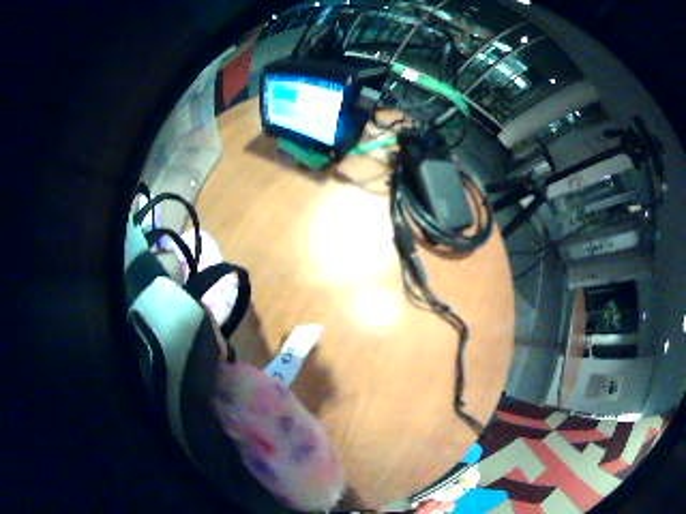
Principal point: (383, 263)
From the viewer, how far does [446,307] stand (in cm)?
18.2

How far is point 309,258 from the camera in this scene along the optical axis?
0.486ft

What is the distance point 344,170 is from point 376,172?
0.136ft

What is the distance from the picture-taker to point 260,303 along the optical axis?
12.5 centimetres

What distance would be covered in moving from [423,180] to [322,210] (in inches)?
4.70

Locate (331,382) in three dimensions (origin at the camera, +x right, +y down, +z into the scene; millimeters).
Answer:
(-53, 120, 134)

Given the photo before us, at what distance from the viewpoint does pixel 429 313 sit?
185mm

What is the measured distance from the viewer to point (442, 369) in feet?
0.58

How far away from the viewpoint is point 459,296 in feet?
0.67

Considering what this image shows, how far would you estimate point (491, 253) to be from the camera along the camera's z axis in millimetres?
244

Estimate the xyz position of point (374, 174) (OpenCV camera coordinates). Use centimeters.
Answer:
(-1.2, -11.2, 19.0)

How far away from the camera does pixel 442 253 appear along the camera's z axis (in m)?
0.20

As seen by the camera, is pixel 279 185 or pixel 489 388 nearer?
pixel 279 185

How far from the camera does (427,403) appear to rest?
162 millimetres

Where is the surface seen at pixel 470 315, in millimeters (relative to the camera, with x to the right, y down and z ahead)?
(122, 75, 205)

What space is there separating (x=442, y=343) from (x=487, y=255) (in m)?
0.16

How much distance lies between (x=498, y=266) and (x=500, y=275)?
0.62 inches

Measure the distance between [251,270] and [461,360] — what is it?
0.27m

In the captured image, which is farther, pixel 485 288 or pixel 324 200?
pixel 485 288

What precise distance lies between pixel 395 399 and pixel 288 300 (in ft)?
0.53
